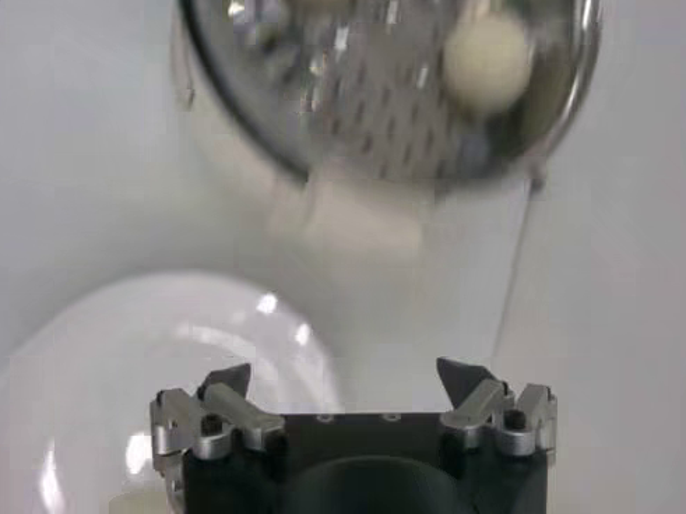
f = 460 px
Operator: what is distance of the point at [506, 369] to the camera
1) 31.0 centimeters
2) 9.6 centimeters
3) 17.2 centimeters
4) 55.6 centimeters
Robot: 4
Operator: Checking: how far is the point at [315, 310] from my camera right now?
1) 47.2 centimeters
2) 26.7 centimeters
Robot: 1
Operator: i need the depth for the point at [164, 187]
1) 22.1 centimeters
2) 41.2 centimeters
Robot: 2
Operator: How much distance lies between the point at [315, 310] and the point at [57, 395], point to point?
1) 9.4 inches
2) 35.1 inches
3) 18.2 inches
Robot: 1
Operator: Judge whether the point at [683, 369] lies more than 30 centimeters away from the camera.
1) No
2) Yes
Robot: 2
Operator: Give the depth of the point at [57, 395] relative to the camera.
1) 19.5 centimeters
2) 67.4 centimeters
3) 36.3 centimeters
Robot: 3
